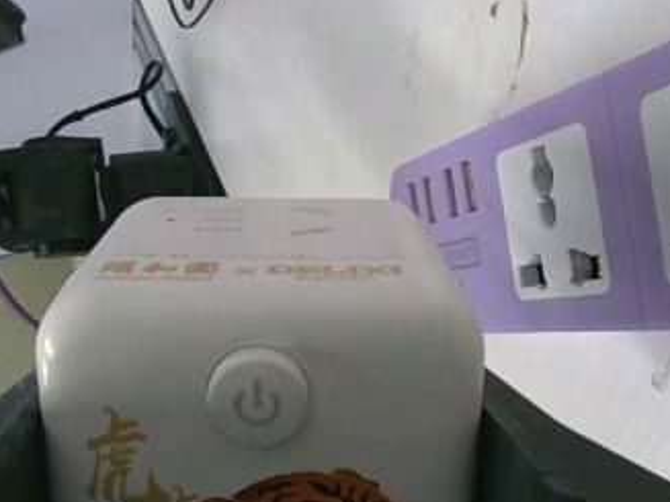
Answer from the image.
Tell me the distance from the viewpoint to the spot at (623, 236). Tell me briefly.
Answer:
Somewhere near 0.165 metres.
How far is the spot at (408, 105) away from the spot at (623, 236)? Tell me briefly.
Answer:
approx 0.156 metres
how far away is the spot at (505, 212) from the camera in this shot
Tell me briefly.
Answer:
It's 0.201 metres away.
